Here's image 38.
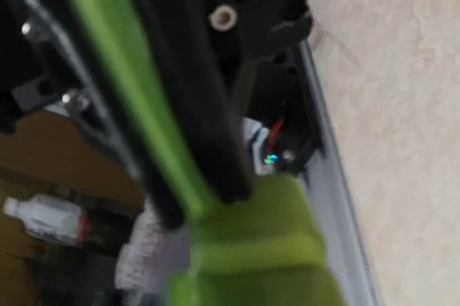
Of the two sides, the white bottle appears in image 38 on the left.
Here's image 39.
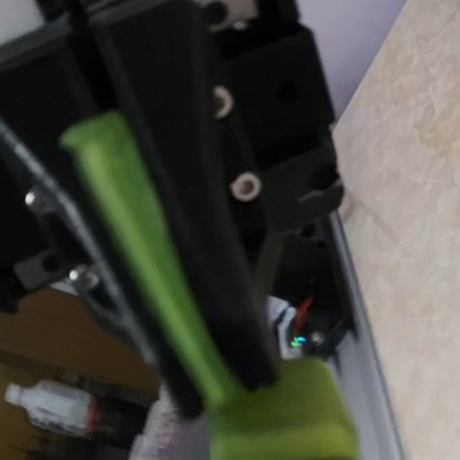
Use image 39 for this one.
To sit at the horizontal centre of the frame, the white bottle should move right.
